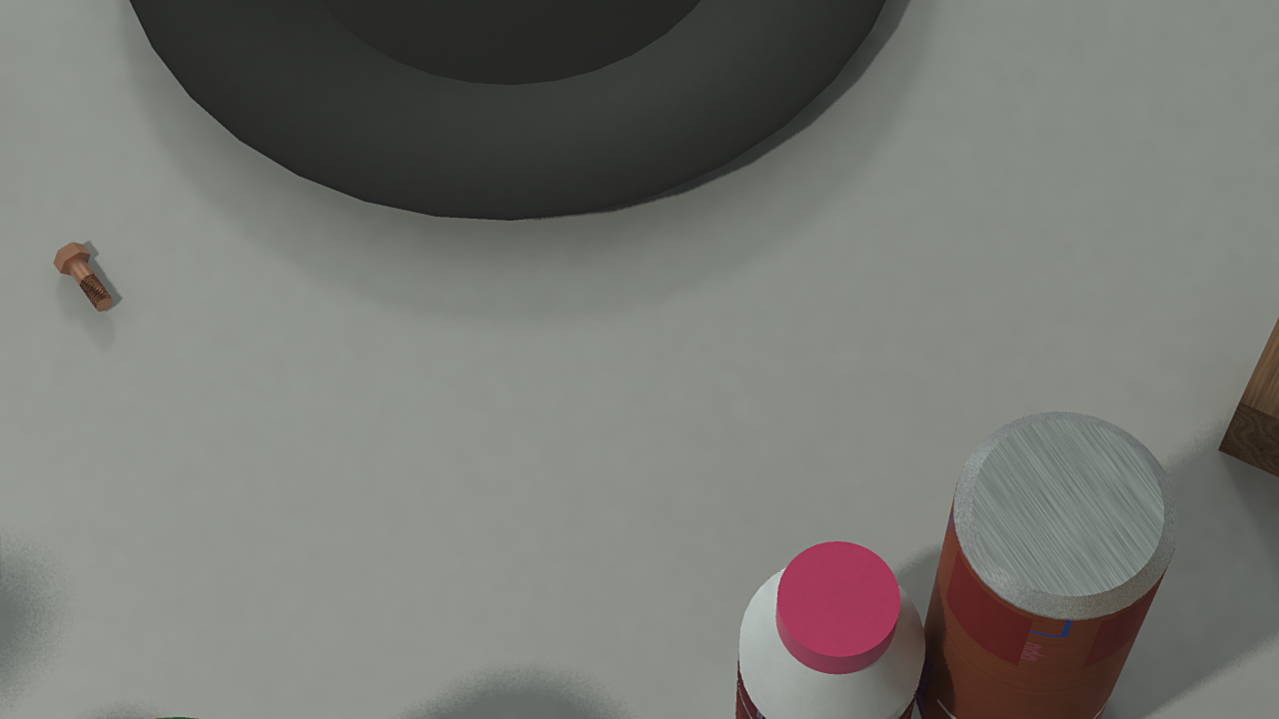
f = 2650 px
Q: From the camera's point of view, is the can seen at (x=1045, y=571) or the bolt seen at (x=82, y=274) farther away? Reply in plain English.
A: Farther: the bolt
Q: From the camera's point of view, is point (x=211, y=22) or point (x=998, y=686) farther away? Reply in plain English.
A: Farther: point (x=211, y=22)
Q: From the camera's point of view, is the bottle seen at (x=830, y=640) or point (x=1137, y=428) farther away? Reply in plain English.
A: Farther: point (x=1137, y=428)
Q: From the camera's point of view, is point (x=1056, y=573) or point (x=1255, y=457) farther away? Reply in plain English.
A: Farther: point (x=1255, y=457)
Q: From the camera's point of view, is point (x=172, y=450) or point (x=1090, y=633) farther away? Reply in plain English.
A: Farther: point (x=172, y=450)
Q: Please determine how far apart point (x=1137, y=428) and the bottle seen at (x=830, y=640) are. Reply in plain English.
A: They're about 7.0 inches apart.
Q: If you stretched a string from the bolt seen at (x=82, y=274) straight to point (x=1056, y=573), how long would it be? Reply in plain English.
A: Straight line: 13.0 inches.
